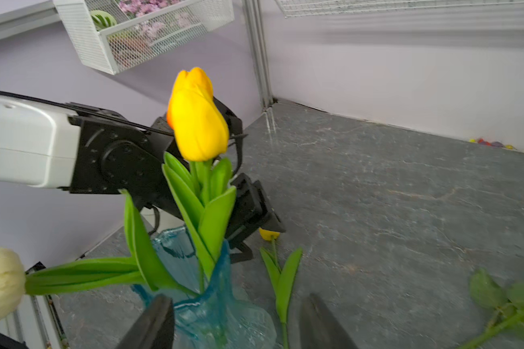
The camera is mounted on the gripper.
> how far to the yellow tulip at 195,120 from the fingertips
10.0 cm
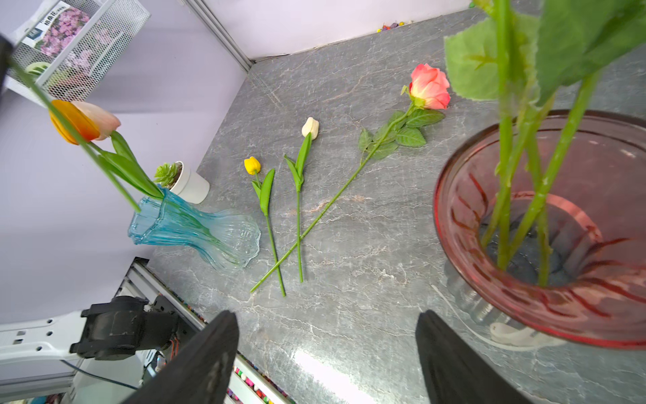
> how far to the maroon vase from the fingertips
12.2 cm
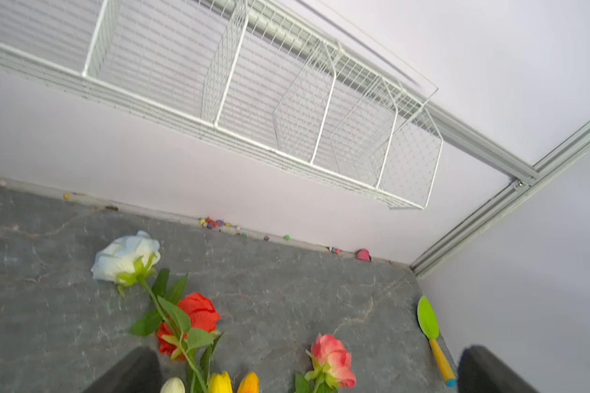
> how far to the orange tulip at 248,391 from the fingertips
41.2 cm
